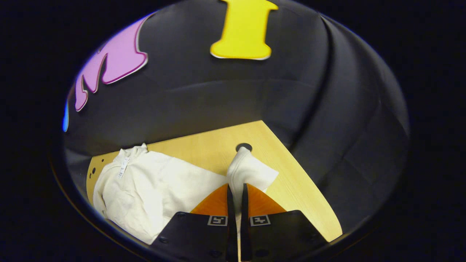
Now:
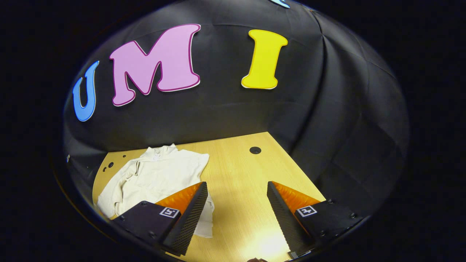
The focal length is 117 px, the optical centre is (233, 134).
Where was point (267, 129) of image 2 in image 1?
[261, 117]
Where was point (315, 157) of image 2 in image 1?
[322, 152]
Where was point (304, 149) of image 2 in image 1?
[309, 142]
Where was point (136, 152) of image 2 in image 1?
[111, 155]
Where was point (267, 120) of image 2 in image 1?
[260, 106]
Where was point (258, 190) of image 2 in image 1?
hidden
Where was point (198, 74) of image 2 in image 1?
[145, 51]
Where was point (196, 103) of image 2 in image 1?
[151, 90]
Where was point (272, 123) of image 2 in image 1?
[268, 109]
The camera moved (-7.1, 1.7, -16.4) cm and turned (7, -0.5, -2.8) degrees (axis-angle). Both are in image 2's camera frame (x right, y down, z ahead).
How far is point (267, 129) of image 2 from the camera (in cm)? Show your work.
Same point in image 1: (261, 117)
Lens distortion: small
Without the rotation = (261, 117) rotated by (-7, 0.5, 2.8) degrees = (262, 133)
Disparity in x = 262 - 267 = -5 px, too small to triangulate
Depth ≈ 65.2 cm
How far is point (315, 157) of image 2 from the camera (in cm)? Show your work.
Same point in image 1: (322, 152)
Lens distortion: too large to triangulate
Depth ≈ 59.3 cm
